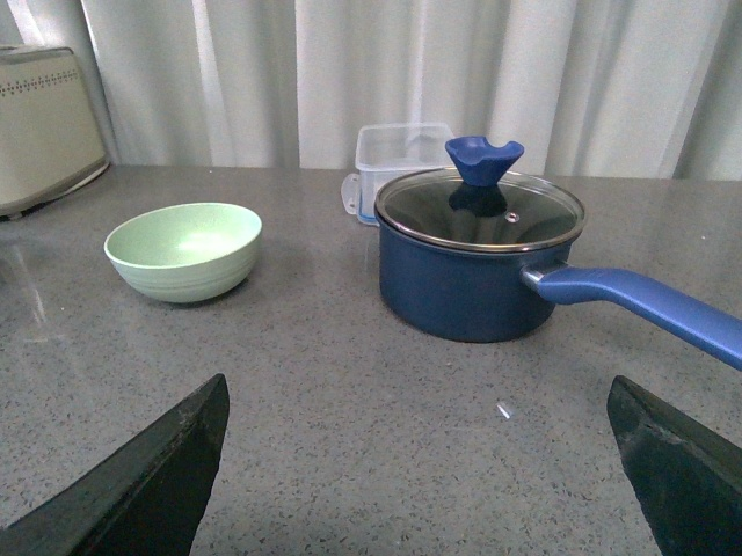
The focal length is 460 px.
### Tell me the sideways distance I'd have to cover to line up with the pot handle at [649, 304]. (Unit: centimetres)
right: 14.6 cm

